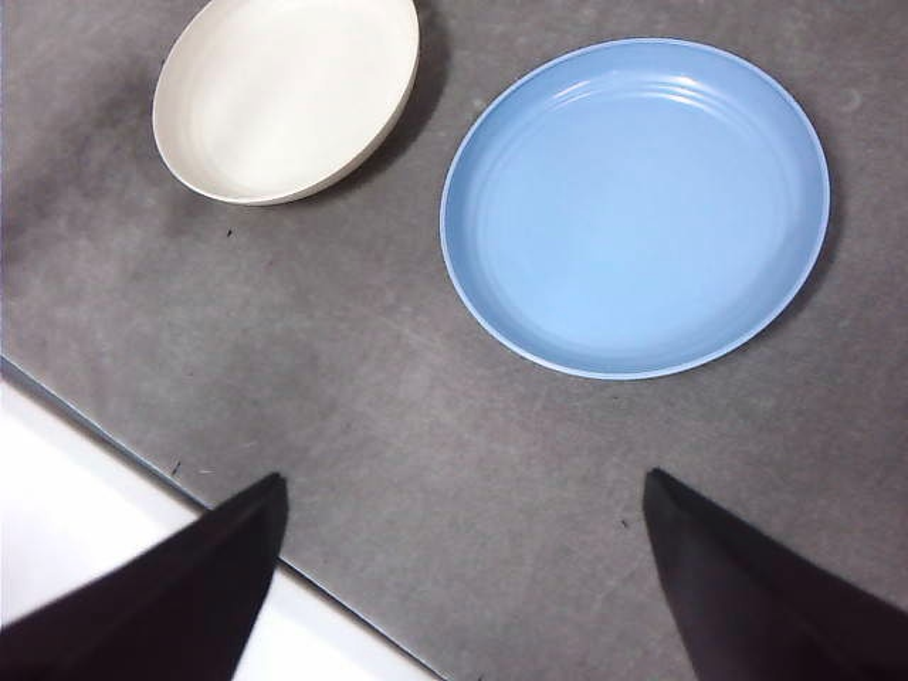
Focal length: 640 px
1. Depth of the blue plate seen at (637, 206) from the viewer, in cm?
36.2 centimeters.
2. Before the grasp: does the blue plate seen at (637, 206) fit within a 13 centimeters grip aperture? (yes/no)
No.
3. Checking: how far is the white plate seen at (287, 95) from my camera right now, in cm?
45.3 centimeters.
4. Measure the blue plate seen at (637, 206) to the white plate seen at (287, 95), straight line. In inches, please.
10.2 inches.
